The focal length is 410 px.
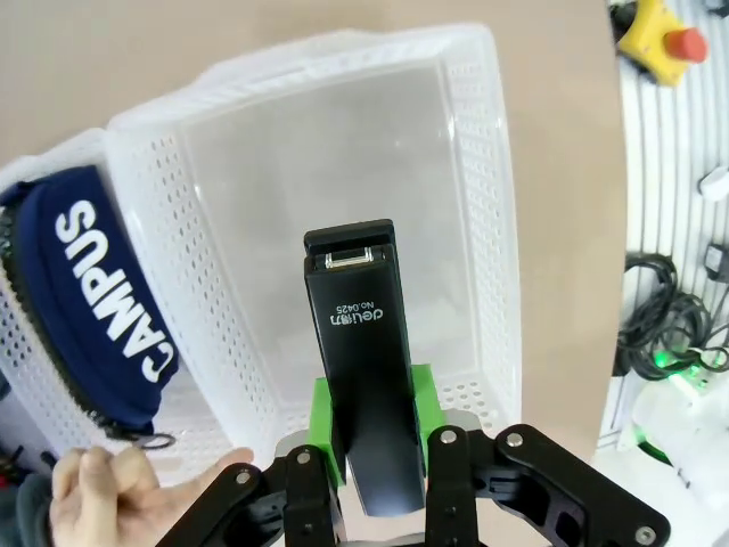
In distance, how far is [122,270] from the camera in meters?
0.29

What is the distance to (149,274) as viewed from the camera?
23.4 centimetres

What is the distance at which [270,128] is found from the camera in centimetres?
27.0

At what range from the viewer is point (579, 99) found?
0.910 feet

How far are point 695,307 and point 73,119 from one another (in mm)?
748

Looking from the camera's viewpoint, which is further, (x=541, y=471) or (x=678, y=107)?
(x=678, y=107)

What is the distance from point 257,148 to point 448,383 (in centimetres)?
25.5

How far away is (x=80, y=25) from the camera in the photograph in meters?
0.22

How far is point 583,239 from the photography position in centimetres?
32.5

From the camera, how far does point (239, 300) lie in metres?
0.32

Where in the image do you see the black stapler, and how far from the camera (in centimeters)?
(365,365), 13.2 centimeters

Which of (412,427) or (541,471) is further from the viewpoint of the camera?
(412,427)

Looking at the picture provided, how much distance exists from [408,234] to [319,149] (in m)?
0.09

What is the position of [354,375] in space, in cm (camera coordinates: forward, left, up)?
(13.3, 0.0, -3.0)

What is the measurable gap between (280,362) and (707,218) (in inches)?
23.22

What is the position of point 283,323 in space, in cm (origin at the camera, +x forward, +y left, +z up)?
(33.1, 6.0, -3.3)

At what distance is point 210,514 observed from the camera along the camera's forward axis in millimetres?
89

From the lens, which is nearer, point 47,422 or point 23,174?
point 23,174
